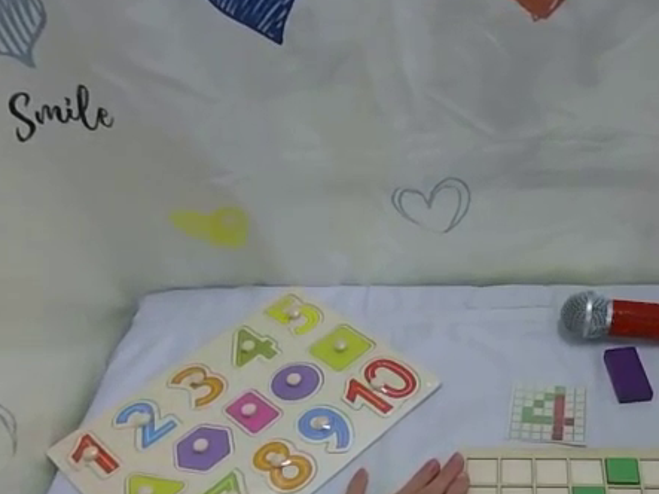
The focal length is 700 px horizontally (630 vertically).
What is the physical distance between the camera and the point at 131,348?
0.773 meters

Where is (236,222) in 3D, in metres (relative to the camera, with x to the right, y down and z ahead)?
(-0.089, -0.024, 0.733)

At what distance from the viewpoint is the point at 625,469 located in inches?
20.68

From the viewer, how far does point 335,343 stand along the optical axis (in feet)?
2.299

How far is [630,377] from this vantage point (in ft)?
1.939

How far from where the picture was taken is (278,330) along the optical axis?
733 mm

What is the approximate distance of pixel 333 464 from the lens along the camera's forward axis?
1.945ft

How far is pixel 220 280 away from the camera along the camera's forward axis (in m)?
0.801

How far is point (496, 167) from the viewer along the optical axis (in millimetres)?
665

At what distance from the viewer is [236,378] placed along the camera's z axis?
2.279 feet
